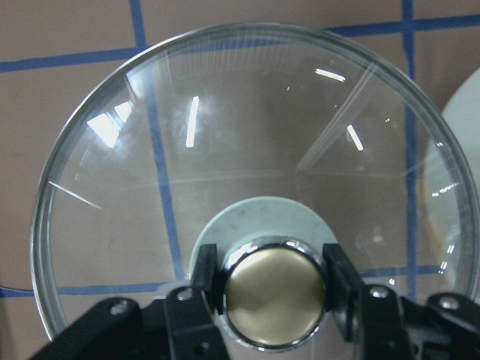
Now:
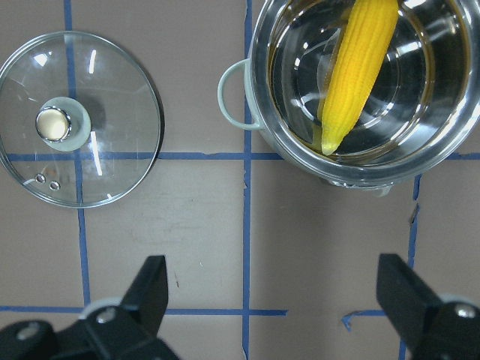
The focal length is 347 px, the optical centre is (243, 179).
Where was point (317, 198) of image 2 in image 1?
out of view
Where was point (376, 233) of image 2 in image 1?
out of view
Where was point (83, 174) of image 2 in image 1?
hidden
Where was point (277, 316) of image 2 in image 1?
out of view
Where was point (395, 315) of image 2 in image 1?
on the gripper
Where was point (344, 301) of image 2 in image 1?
out of view
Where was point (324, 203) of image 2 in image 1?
out of view
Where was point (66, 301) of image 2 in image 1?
out of view
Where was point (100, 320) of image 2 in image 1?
on the gripper
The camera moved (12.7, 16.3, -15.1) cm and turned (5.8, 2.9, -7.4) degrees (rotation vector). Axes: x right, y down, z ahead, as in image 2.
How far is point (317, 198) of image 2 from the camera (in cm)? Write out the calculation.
In image 1: out of view, so can't triangulate
Depth by eye ~ 48.7 cm
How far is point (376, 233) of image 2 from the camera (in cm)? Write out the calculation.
In image 1: out of view, so can't triangulate
Depth by eye ~ 49.0 cm
